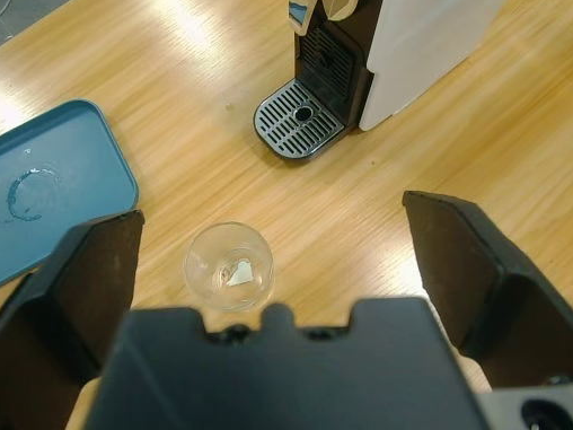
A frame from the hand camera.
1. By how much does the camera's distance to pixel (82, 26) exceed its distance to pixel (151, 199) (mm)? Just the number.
78
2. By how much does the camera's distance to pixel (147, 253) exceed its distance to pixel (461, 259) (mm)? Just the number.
262
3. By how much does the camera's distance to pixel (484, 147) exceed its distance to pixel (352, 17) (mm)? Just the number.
126
